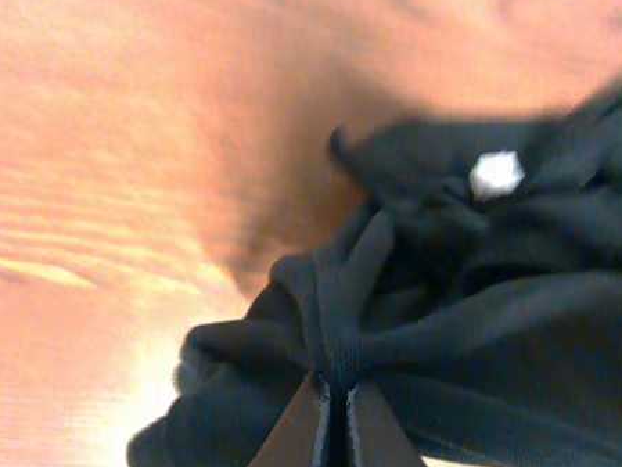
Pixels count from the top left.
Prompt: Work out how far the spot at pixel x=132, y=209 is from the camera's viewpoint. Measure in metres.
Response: 0.322

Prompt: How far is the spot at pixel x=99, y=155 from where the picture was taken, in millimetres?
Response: 325

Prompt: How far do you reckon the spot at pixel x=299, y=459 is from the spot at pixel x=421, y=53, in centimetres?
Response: 35.5

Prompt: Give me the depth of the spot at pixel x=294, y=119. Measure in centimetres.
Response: 34.0

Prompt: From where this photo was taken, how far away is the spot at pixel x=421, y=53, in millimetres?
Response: 355

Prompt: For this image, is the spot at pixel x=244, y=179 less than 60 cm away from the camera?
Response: yes

